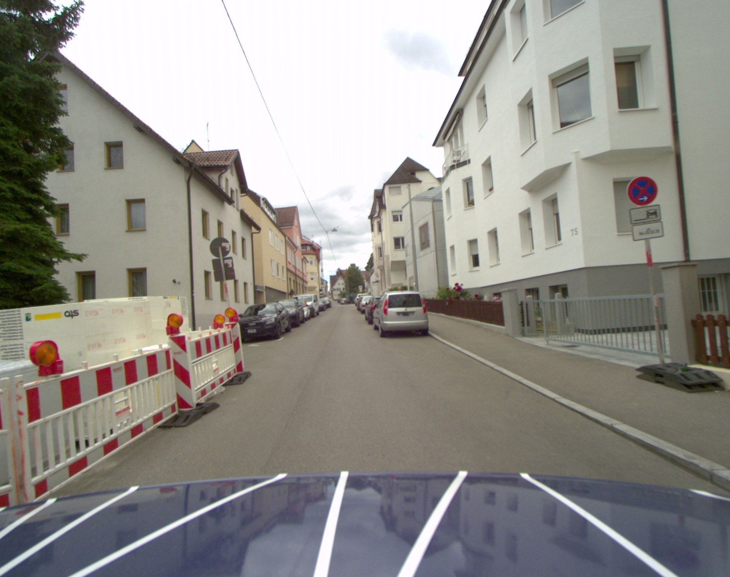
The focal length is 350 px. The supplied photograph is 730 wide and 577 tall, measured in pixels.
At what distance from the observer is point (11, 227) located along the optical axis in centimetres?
710

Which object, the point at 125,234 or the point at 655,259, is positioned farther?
the point at 125,234

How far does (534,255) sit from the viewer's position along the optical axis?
1253 cm

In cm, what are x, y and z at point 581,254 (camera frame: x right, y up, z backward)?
(594, 93, -1008)

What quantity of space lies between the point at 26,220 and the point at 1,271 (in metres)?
1.94

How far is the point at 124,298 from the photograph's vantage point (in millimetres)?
13812

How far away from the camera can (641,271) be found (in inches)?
394

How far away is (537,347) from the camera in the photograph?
30.6 ft

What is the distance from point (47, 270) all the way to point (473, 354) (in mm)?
10509

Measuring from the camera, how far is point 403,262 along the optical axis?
4188 centimetres

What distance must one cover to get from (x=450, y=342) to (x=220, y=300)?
12.0m

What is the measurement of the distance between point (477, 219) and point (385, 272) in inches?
1079

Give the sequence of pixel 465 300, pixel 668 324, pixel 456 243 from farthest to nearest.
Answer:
pixel 456 243 > pixel 465 300 > pixel 668 324

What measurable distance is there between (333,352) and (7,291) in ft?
24.6

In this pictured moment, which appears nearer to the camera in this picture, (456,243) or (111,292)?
(111,292)

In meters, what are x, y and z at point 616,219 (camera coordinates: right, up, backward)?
(6.81, 1.85, -10.01)

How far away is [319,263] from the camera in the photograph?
79462mm

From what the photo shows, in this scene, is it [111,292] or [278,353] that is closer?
[278,353]

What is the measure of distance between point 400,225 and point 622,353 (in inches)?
1361

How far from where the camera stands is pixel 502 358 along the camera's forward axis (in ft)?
26.7

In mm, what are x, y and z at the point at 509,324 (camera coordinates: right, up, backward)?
(4174, -1077, -10478)

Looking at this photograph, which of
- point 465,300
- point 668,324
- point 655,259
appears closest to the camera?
point 668,324

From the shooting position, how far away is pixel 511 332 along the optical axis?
10309mm
